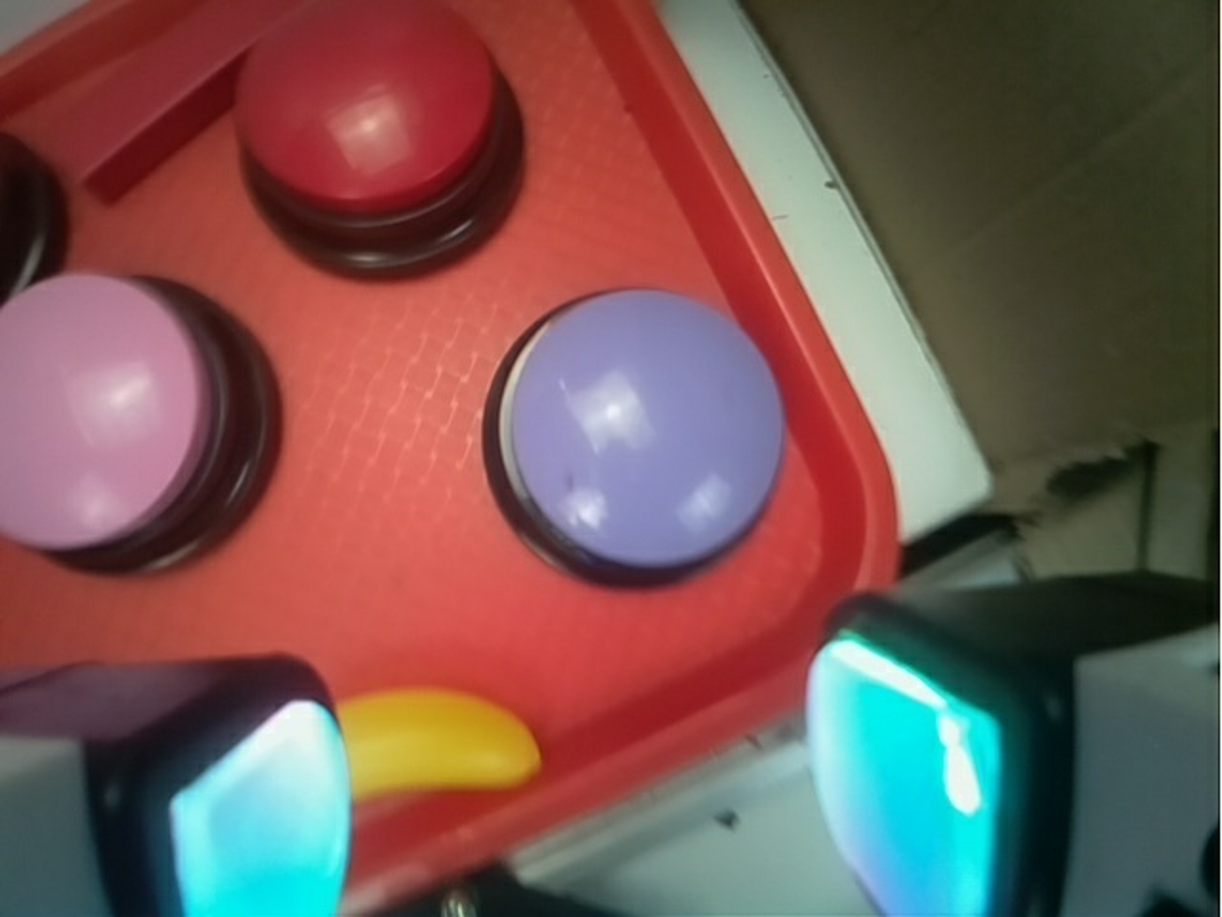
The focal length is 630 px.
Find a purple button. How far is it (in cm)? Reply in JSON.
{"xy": [640, 432], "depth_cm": 15.5}
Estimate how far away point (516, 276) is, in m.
0.198
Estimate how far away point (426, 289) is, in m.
0.195
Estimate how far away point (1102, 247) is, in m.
0.141
